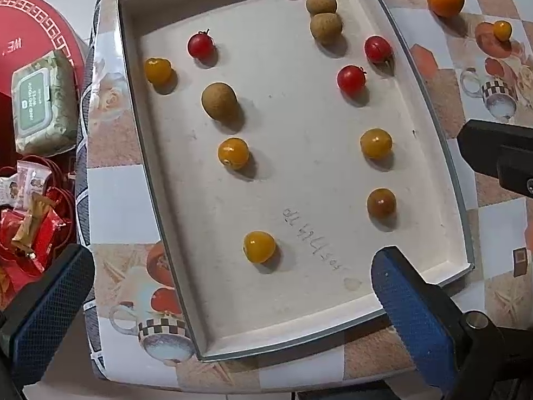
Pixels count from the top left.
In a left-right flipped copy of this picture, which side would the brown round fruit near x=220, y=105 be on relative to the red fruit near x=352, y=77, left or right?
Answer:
Right.
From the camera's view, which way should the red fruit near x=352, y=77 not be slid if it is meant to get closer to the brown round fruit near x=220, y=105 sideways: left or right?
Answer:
Right.
